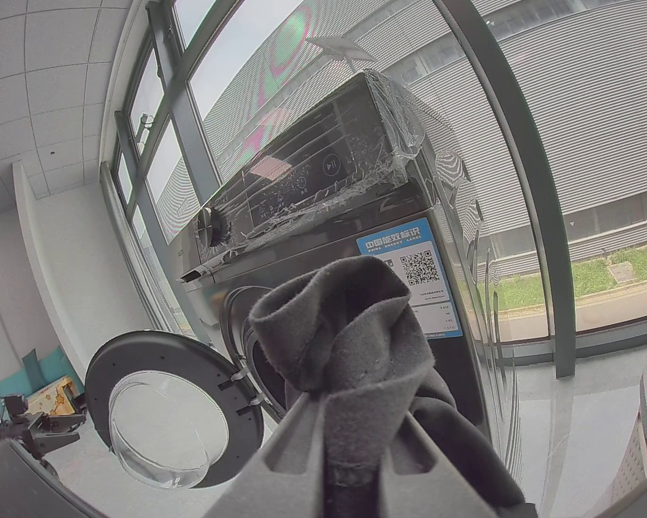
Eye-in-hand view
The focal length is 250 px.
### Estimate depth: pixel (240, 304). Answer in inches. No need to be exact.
about 16 in

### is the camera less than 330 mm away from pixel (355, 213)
yes

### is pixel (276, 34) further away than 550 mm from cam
yes

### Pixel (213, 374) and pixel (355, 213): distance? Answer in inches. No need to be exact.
about 19 in

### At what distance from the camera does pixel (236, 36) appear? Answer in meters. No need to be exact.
about 1.00 m

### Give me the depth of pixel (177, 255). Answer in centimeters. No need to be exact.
about 50 cm

